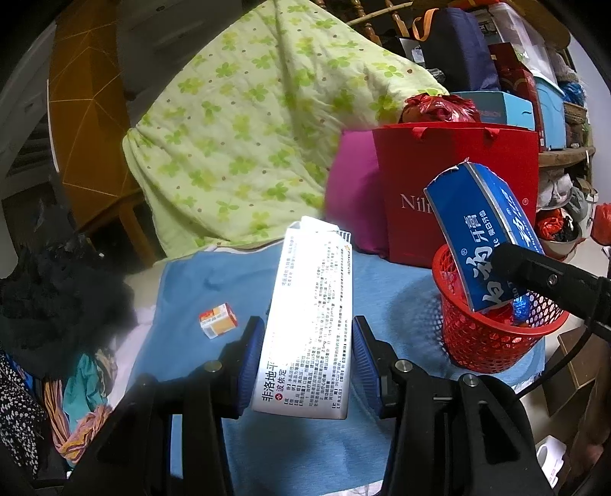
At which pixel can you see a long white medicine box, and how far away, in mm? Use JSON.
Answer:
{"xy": [309, 321], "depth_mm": 110}

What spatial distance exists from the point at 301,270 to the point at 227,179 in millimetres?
1049

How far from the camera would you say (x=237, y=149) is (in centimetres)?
99.9

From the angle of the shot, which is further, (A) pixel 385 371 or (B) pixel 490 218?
(B) pixel 490 218

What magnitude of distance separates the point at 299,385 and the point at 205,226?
3.332ft

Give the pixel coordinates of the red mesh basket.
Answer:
(481, 343)

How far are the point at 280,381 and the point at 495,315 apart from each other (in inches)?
12.98

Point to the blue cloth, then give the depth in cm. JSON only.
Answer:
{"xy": [199, 282], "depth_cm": 74.0}

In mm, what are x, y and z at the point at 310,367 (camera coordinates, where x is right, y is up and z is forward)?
(3, -49, 99)

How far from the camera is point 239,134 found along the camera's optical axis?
97.3 cm

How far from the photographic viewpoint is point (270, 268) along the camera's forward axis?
28.26 inches

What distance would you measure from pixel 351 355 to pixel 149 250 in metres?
1.175

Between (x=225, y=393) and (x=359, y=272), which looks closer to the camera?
(x=225, y=393)

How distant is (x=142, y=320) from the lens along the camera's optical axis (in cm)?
67.5

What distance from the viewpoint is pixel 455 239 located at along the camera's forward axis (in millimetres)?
120

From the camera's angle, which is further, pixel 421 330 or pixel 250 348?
pixel 421 330

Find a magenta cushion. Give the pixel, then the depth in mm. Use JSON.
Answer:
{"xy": [355, 198], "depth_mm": 598}

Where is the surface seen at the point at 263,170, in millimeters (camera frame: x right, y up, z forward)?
(-197, 430, 1048)

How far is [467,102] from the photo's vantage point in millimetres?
382

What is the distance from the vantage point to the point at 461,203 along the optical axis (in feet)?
0.383

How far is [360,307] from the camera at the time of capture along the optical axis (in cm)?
46.3

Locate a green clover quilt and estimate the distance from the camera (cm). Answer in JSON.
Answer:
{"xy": [248, 126], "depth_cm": 96.6}

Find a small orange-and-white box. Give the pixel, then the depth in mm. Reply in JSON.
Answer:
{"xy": [218, 319], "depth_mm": 497}
